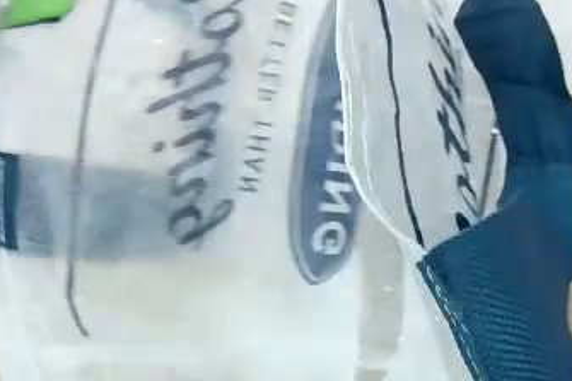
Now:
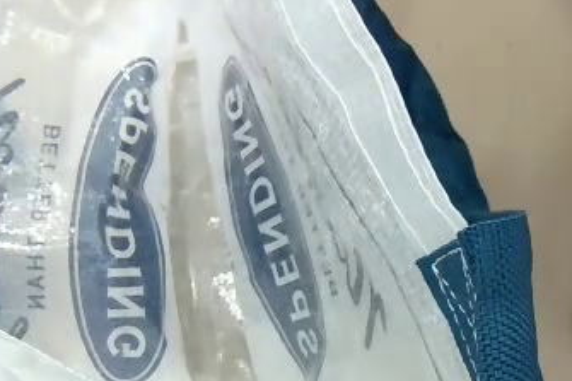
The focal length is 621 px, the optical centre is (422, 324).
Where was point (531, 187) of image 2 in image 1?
out of view
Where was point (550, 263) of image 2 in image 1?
out of view
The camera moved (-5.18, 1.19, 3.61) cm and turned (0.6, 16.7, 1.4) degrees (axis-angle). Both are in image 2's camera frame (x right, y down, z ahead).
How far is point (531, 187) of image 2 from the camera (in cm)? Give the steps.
Match in image 1: out of view, so can't triangulate
Depth ≈ 32.3 cm
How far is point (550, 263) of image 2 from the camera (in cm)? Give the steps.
Match in image 1: out of view, so can't triangulate
Depth ≈ 32.3 cm
